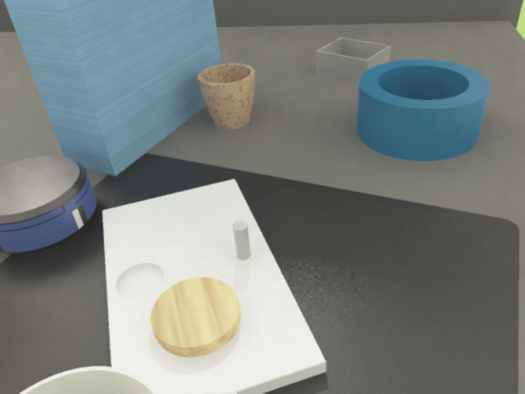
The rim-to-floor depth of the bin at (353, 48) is 2.6 cm.
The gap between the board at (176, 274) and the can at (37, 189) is 0.9 cm.
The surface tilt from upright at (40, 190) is 90°.
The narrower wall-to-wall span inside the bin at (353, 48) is 5.2 cm.
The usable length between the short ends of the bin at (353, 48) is 6.3 cm.
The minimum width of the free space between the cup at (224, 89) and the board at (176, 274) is 9.8 cm.
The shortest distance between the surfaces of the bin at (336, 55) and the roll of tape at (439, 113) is 6.0 cm.
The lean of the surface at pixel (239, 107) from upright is 12°.
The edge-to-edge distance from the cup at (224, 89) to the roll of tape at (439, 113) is 9.9 cm.
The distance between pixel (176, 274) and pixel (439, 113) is 23.5 cm.
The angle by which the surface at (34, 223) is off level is 90°.
